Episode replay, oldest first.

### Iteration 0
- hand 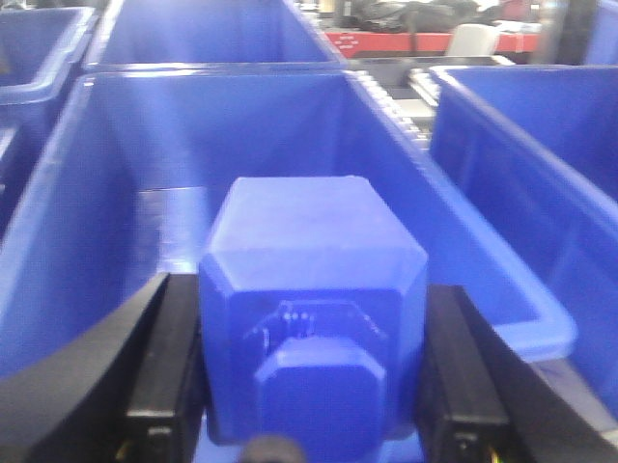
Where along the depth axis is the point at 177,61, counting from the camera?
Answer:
102 centimeters or so.
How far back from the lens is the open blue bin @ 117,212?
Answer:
61 centimeters from the camera.

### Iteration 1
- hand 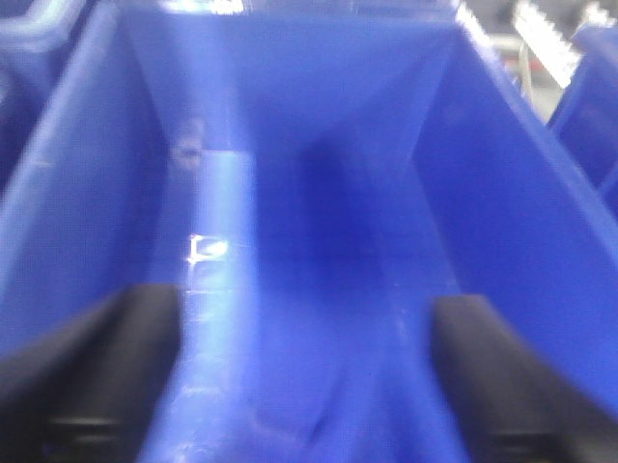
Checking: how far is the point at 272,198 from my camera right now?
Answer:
Looks like 51 centimeters.
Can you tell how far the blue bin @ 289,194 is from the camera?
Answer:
Around 52 centimeters.
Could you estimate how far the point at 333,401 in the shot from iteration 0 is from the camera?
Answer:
Estimated at 9 centimeters.
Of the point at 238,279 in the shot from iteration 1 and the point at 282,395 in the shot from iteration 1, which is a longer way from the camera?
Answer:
I'd go with the point at 238,279 in the shot from iteration 1.
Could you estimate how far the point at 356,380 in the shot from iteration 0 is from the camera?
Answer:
About 9 centimeters.
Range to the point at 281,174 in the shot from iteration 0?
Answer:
Somewhere near 70 centimeters.
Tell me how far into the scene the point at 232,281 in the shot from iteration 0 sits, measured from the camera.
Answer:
That's 8 centimeters.
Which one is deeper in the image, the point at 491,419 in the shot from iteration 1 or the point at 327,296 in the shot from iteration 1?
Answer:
The point at 327,296 in the shot from iteration 1, it's more distant.
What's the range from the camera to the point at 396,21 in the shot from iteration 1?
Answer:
Somewhere near 46 centimeters.
